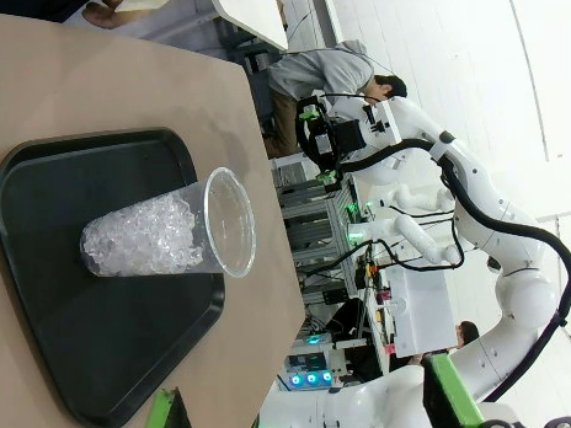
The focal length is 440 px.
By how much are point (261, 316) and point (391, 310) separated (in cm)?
201.1

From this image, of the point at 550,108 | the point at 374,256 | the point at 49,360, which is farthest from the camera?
the point at 550,108

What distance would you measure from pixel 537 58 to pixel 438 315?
8.576 feet

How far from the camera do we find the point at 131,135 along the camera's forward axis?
490mm

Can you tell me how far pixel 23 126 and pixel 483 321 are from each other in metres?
4.36

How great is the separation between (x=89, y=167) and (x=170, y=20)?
2411 millimetres

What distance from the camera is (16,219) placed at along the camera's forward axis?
321 mm

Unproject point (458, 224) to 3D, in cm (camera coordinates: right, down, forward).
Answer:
(33.5, 1.5, 81.9)

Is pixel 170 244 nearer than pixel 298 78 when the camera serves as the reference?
Yes

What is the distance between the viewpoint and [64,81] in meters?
0.40

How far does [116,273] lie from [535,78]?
412.1 cm

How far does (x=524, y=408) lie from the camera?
9.776 ft

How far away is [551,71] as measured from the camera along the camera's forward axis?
3.40 m

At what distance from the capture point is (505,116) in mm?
3659

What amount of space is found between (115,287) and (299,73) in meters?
2.36

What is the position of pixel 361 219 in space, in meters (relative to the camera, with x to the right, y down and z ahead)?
(0.523, 0.034, 3.046)

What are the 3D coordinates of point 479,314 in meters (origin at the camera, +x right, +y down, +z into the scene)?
(1.889, 0.946, 3.964)

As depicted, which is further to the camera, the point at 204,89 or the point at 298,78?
the point at 298,78

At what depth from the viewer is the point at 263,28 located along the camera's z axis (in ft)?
3.71

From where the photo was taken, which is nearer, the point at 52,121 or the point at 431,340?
the point at 52,121

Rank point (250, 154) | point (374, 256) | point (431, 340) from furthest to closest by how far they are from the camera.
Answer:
1. point (374, 256)
2. point (431, 340)
3. point (250, 154)

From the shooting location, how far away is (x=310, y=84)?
2586 millimetres

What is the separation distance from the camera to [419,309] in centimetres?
255.3
